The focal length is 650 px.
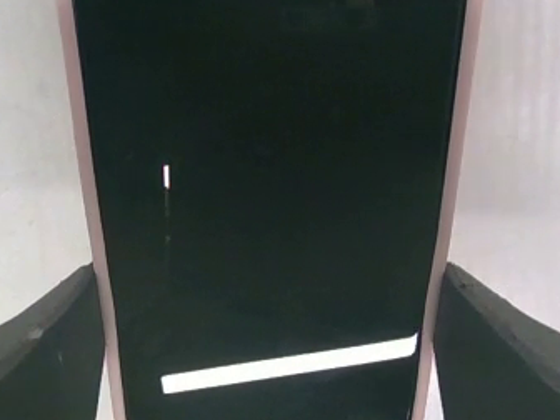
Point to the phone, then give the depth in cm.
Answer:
[265, 127], 11.9 cm

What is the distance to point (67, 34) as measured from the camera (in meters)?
0.113

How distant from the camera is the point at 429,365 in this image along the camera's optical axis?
0.468ft

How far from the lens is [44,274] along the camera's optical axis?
19.7cm

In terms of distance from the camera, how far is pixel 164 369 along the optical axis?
0.142m

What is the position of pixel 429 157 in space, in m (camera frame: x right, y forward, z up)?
(0.028, 0.123, 0.010)

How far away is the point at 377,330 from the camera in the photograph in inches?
5.42

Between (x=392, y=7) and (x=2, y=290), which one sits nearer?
(x=392, y=7)

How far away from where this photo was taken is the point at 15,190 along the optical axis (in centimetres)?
18.5

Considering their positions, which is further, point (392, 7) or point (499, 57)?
point (499, 57)

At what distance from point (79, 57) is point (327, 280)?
64 mm

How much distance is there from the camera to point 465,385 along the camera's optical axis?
0.387 feet

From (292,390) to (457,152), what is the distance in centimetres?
6.3

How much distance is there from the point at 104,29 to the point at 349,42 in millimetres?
42

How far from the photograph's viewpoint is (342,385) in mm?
144

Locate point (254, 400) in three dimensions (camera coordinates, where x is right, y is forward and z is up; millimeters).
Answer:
(-6, 146, -43)

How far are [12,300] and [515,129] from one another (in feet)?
0.513
